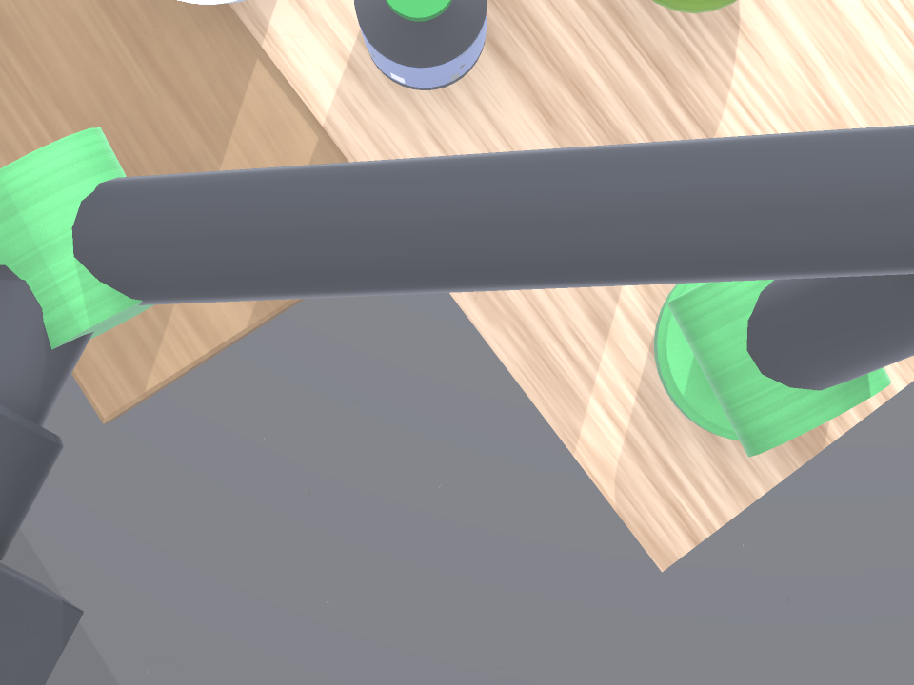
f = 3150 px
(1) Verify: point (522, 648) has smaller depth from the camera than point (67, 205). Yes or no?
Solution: no
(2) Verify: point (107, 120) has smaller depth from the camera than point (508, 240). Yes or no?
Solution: no
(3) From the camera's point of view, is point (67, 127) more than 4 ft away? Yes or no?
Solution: yes
